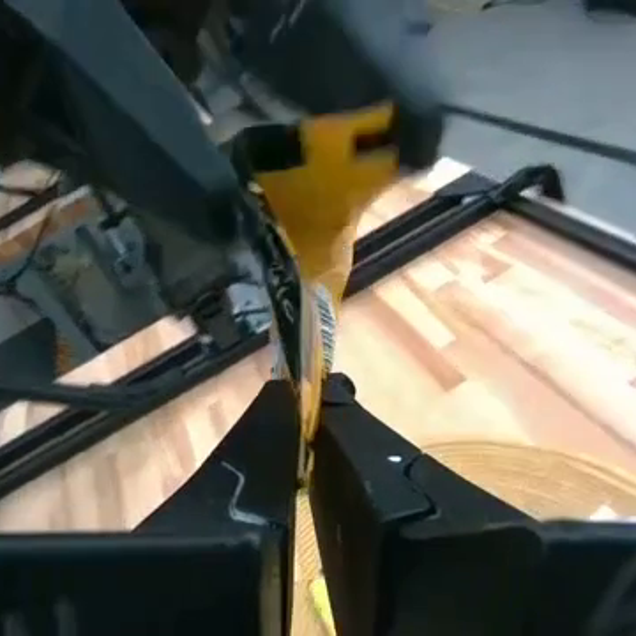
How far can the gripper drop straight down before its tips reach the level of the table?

I'd estimate 12.8in.

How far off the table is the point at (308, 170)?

Its height is 14.6in.

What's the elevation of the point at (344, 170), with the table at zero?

It's 14.6in up.

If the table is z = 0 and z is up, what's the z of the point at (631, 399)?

It's 0.0in up.

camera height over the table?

The camera is at 15.9in.

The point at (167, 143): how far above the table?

It's 15.2in up.

